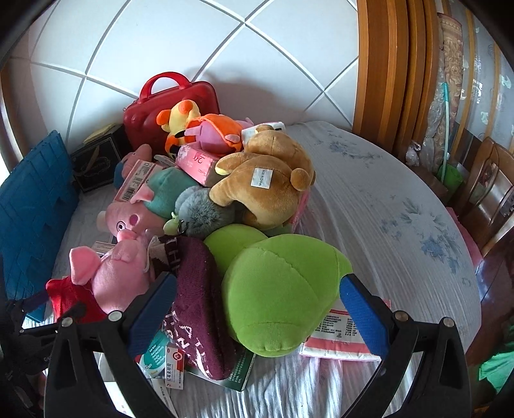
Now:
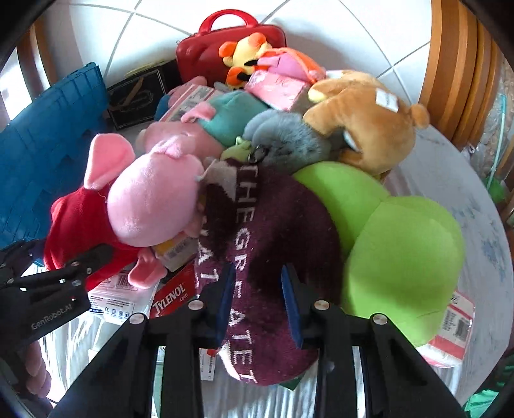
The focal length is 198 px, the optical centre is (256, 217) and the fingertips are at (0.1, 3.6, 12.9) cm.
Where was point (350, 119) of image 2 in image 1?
[238, 196]
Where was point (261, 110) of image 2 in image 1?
[186, 185]
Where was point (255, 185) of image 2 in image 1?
[177, 251]
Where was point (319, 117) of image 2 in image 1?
[217, 196]
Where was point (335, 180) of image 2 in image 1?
[230, 241]
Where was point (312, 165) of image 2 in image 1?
[219, 230]
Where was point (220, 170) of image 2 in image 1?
[155, 248]
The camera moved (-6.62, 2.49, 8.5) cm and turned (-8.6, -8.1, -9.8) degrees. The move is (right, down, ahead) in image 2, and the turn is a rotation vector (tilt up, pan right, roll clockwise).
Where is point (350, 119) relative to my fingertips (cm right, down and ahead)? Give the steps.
In image 1: (238, 196)
Lens distortion: too large to triangulate
Depth ≈ 14.7 cm
Right of the camera ≈ 8.4 cm
Down from the camera ≈ -8.7 cm
Offset = (right, down, depth) - fingertips = (8.4, -8.7, 14.7) - (0.1, 3.6, 12.9) = (8.3, -12.3, 1.8) cm
Between the fingers? no
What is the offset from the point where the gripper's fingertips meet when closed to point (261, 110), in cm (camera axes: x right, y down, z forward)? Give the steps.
In image 1: (186, 185)
Lens distortion: too large to triangulate
Depth ≈ 25.0 cm
Right of the camera ≈ 0.6 cm
Down from the camera ≈ -15.1 cm
Offset = (right, down, depth) - fingertips = (0.6, -15.1, 25.0) - (0.1, 3.6, 12.9) = (0.5, -18.7, 12.1) cm
Between the fingers? no
